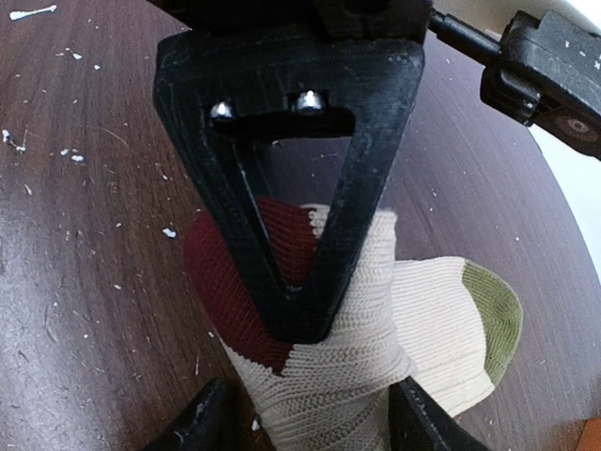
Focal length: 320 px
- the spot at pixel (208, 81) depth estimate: 6.5 cm.
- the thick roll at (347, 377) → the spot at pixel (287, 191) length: 8.6 cm.
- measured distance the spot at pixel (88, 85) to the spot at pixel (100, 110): 1.8 cm.
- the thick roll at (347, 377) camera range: 8.1 cm.
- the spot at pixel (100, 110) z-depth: 11.5 cm.
